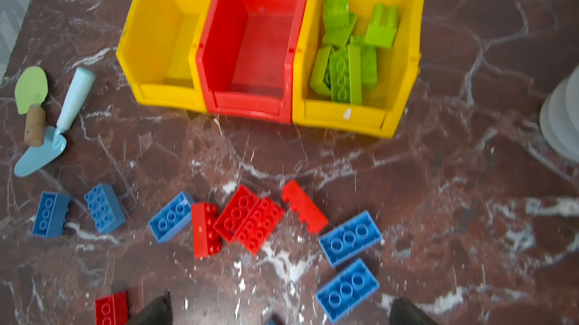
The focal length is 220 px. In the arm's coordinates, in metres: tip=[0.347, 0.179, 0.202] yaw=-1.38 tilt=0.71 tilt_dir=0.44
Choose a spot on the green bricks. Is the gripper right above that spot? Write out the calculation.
Green bricks: at (344, 70)
Spot straight below the gripper: (310, 258)
Gap right in the picture ≈ 0.048 m
Gap up in the picture ≈ 0.207 m
Picture right, in the arm's axes = (cos(yaw), sin(yaw)) = (cos(-1.38), sin(-1.38)) = (0.190, -0.982)
Picture up, in the arm's axes = (-sin(yaw), cos(yaw)) = (0.982, 0.190)
Move = gap right × picture right + gap up × picture up = 0.048 × (0.190, -0.982) + 0.207 × (0.982, 0.190) = (0.212, -0.008) m
Goal = tip + move = (0.347, 0.179) + (0.212, -0.008) = (0.559, 0.171) m
Length of the move = √(0.212² + (-0.008)²) = 0.212 m
Lined up (within 0.02 m)? 0.212 ≥ 0.02, so no
